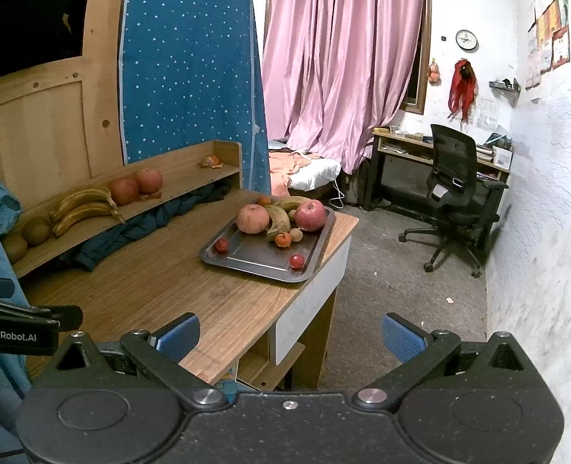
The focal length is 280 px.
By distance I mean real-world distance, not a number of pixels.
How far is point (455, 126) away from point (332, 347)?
85.70 inches

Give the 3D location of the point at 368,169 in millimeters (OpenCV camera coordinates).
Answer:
(735, -565, 2400)

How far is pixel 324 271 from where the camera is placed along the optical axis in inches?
21.59

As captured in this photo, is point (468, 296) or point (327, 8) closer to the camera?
point (468, 296)

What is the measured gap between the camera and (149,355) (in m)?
0.07

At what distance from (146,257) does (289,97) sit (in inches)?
102.01

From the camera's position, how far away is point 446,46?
179.1 cm

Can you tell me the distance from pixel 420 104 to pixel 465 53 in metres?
0.71

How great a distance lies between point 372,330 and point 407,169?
1.74m

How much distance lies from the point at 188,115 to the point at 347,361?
1.13m

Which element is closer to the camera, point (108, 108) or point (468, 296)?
point (108, 108)

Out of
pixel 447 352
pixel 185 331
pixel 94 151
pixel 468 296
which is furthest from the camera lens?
pixel 468 296

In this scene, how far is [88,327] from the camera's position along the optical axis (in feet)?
1.09

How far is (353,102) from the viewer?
2.29m

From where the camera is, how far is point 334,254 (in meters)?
0.58

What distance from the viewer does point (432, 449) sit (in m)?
0.03

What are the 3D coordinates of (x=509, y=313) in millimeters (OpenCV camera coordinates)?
(1097, 385, 1011)

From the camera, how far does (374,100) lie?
7.322 ft

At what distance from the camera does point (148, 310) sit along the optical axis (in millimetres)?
382

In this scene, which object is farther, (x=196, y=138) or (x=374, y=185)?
(x=374, y=185)

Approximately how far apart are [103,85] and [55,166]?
20.5cm

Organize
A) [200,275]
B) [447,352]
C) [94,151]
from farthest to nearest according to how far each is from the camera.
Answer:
[94,151], [200,275], [447,352]

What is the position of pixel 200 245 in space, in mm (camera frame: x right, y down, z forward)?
(-172, 25, 552)
